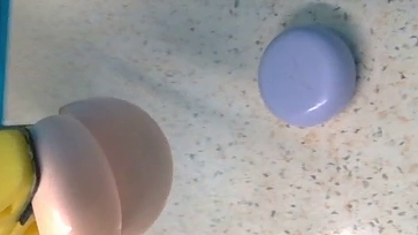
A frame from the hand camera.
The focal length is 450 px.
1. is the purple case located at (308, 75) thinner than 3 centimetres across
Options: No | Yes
No
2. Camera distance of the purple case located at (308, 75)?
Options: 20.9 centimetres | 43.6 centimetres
20.9 centimetres
